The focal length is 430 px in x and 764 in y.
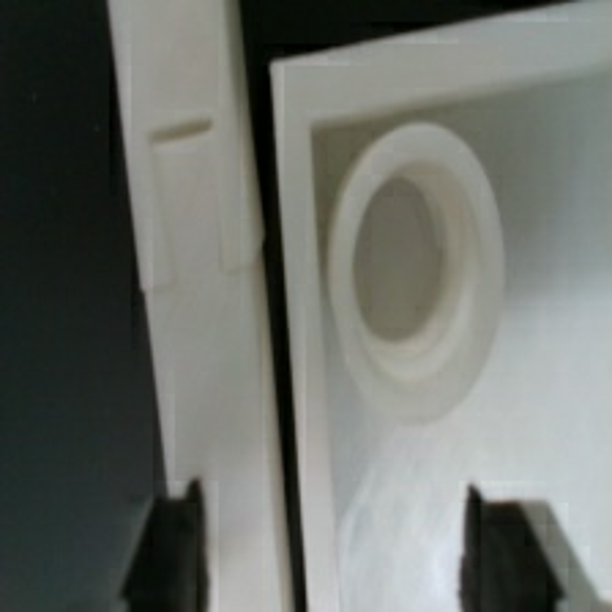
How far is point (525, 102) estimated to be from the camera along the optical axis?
10.6 centimetres

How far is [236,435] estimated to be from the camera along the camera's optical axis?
8.7cm

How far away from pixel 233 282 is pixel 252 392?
0.01 meters

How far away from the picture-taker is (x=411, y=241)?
10.9cm

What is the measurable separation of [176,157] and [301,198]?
2.4cm

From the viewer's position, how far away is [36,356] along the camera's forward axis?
112 mm

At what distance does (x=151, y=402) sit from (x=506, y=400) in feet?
0.31

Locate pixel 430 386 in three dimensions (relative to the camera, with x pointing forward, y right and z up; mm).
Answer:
(94, 26, -11)

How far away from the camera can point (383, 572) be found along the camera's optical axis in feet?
0.39

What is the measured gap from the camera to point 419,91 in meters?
0.08

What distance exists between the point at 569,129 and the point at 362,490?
2.87 inches

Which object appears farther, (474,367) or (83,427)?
(83,427)

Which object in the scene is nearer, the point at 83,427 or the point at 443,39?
the point at 443,39

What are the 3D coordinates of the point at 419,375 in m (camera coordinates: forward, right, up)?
(0.097, 0.024, -0.009)

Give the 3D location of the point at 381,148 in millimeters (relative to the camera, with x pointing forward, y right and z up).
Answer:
(86, 14, 17)

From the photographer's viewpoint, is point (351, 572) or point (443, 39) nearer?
point (443, 39)

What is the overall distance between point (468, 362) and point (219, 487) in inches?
2.15

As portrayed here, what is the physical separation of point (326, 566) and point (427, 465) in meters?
0.04

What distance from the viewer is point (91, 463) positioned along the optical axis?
0.378 feet

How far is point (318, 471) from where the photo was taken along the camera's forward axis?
0.09 metres

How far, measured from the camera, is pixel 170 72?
0.08 meters
